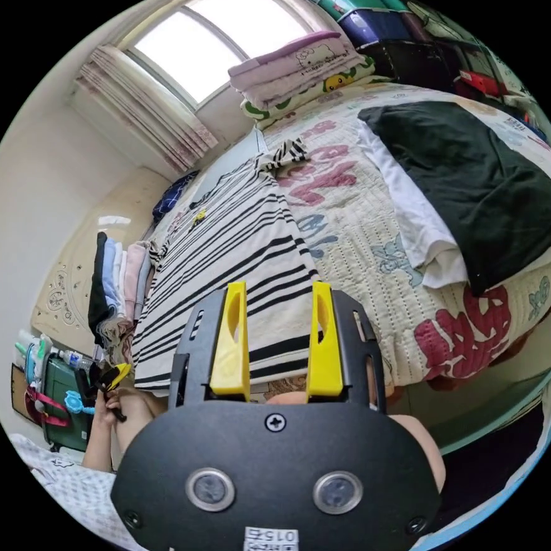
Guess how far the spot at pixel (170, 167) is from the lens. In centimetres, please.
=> 208cm
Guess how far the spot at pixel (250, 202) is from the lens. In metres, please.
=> 0.50m
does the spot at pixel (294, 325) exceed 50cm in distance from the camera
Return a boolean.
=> false
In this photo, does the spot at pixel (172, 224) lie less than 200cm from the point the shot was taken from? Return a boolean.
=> true
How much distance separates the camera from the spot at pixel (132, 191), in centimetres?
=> 181cm
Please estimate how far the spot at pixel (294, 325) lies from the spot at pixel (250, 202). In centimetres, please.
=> 40cm
